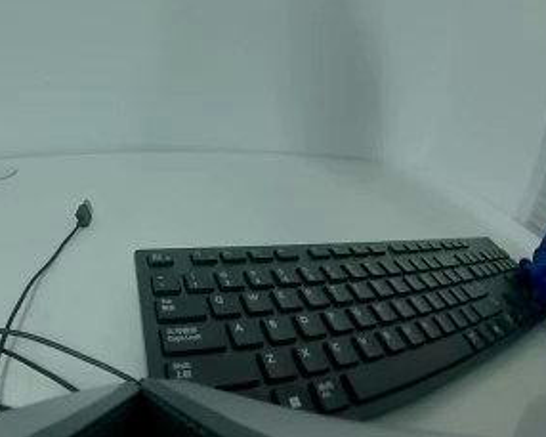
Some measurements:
### How far is the keyboard at (333, 313) to the surface at (159, 134)? Answer in mm. Digits only.
405

### How far is the surface at (60, 52) to the surface at (56, 323)? Answer in mm. Digits only.
423

### How far is the surface at (201, 33) to the surface at (109, 291)? Answer in mm. Digits only.
437

